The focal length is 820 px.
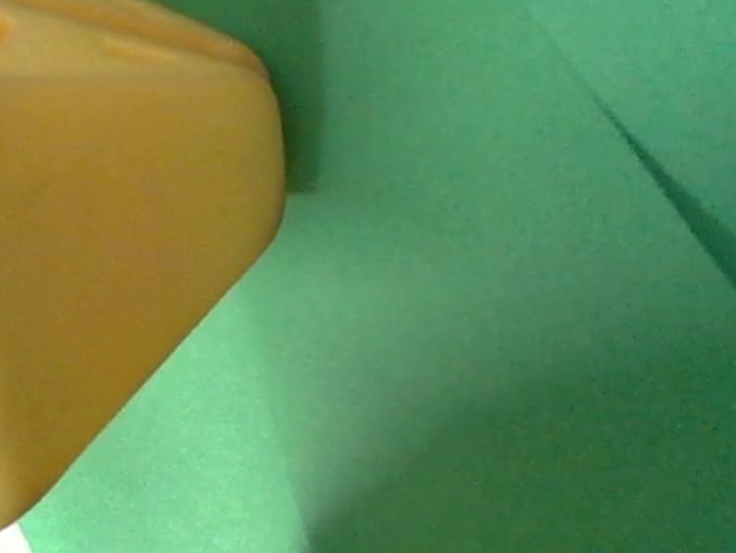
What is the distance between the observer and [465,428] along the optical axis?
0.07 meters

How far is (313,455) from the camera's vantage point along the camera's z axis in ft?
0.28

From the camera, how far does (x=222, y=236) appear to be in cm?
6.6

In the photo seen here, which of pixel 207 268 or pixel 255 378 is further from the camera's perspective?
pixel 255 378

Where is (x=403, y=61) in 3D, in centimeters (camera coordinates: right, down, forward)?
(0.3, -1.8, 7.1)

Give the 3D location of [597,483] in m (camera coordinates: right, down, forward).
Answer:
(0.019, 0.017, 0.069)

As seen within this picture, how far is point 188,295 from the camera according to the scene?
6.4cm

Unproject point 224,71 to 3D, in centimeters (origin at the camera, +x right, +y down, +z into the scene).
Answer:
(-1.1, -1.6, 6.5)

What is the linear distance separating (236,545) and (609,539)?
4.7 cm

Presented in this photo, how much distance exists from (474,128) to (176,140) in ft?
0.08

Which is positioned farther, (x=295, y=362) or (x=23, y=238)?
(x=295, y=362)

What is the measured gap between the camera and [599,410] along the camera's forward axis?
6.7 centimetres

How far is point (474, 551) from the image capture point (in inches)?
3.04

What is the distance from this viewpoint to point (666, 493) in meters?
0.07

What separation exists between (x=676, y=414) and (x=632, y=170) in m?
0.02

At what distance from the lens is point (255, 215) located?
0.226 ft

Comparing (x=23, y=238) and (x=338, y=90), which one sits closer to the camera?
(x=23, y=238)

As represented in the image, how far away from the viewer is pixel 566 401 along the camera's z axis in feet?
0.23
